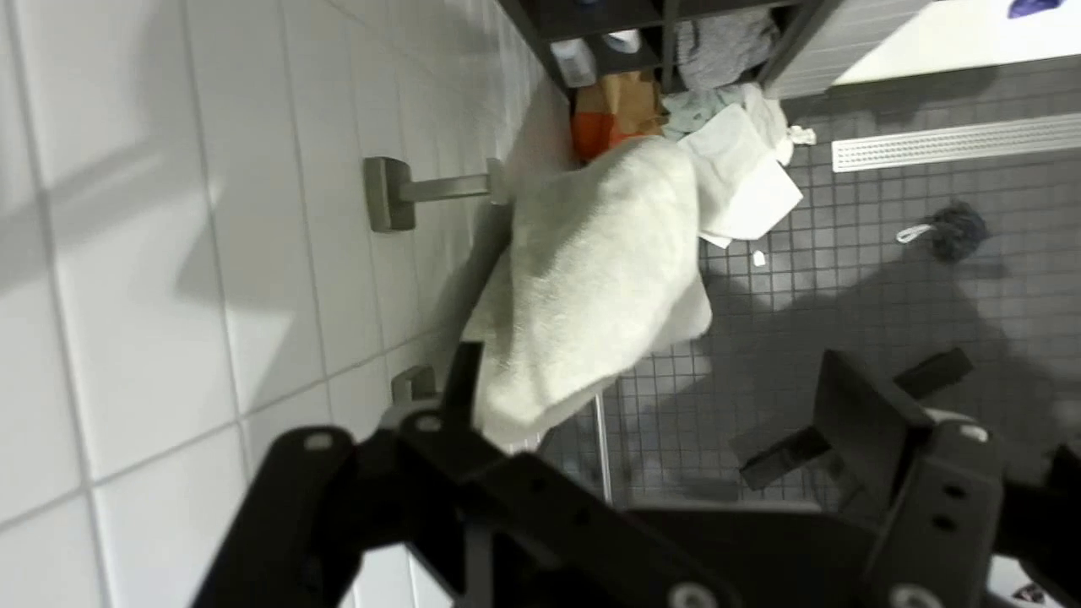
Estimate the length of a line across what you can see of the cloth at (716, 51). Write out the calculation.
Real size ≈ 17.0 cm
Opposite edges: (677, 58), (775, 42)
Size in the image = sqrt((775 - 677)^2 + (58 - 42)^2) = 99 px
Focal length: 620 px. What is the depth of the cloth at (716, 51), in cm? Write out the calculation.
Depth = focal length * real size / size in the image = 620 * 17.0 / 99 = 106.5 cm
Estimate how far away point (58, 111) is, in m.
0.208
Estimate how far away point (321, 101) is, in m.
0.374
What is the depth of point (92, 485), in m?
0.209
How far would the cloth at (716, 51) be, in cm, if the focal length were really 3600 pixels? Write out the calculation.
Depth = focal length * real size / size in the image = 3600 * 17.0 / 99 = 618.2 cm
